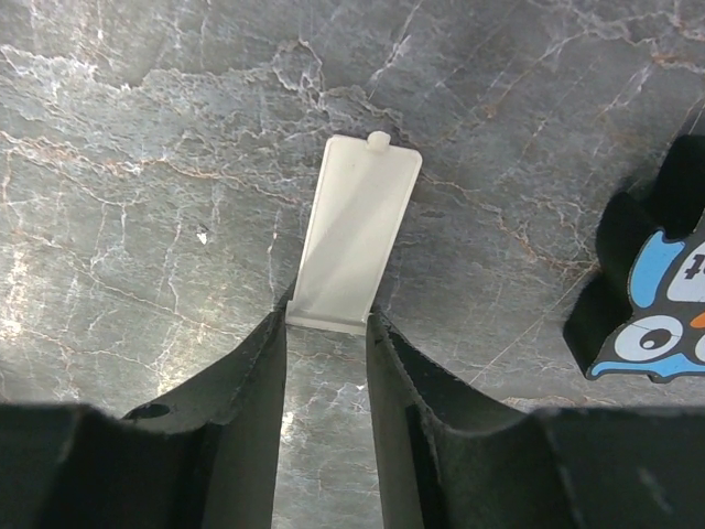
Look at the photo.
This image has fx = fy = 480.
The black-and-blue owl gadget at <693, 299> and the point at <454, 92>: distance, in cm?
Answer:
roughly 8.1 centimeters
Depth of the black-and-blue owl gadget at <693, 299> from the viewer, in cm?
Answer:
roughly 12.4 centimeters
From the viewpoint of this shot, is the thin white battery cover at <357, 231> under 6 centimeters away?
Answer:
no
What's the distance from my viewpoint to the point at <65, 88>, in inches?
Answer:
roughly 4.2 inches
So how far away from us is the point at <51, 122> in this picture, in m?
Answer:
roughly 0.111 meters
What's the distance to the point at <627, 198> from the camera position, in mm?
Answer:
roughly 124 millimeters
